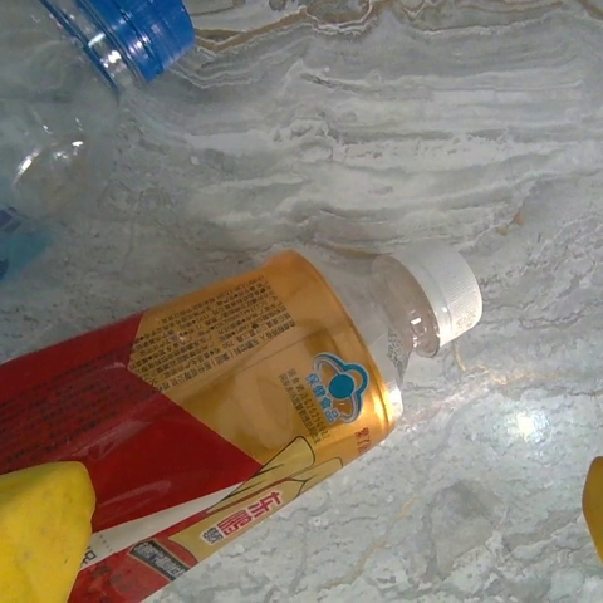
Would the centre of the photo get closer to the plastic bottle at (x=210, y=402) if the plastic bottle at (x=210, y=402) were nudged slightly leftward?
no

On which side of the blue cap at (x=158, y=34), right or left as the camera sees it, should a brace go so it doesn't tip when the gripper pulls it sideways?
right

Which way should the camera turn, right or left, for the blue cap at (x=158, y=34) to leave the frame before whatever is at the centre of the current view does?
right

